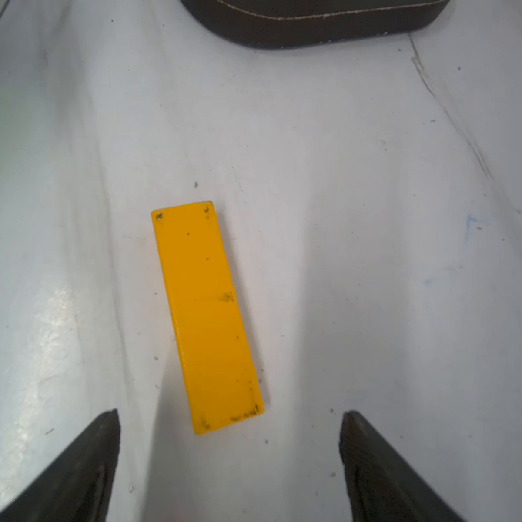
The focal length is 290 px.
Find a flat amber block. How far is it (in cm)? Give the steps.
Location: (205, 316)
Edges: (172, 323), (239, 310)
Apparent size = sqrt((239 - 172)**2 + (323 - 310)**2) = 68 px
Actual size ~ 2.8 cm
Depth = focal length * actual size / apparent size = 290 * 2.8 / 68 = 11.9 cm
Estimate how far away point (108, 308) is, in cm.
12.9
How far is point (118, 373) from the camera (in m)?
0.123
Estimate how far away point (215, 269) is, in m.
0.128
